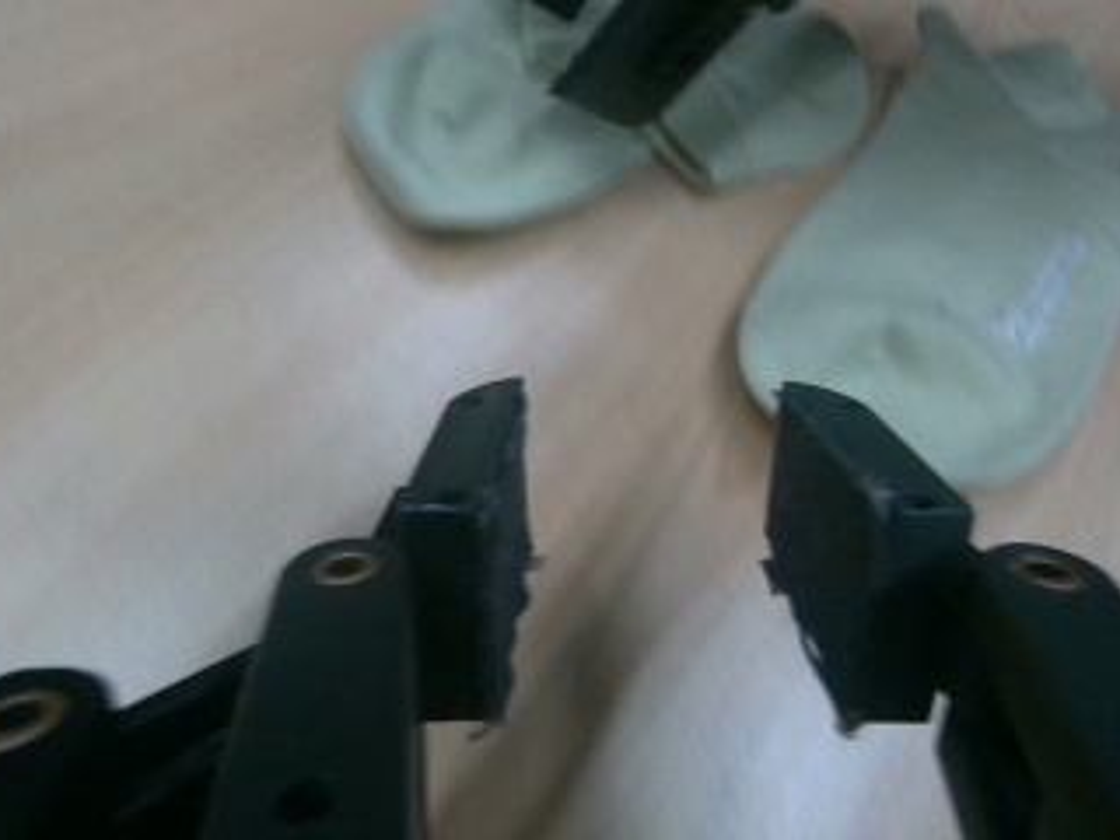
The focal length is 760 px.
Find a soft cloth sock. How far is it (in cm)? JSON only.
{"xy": [939, 302], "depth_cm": 18.0}
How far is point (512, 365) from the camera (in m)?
0.156
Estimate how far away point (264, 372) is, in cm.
14.5
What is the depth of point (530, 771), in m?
0.117
